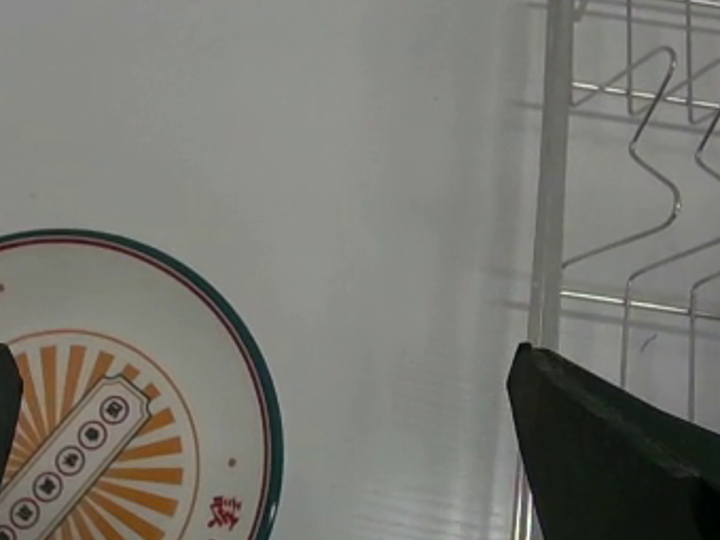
[request] sideways move needed to align with the orange-patterned plate at pixel [60, 483]?
[reply] 9.5 cm left
[request] Quick check: fingertips to the orange-patterned plate at pixel [60, 483], along the approach axis, how far?
[reply] 7.5 cm
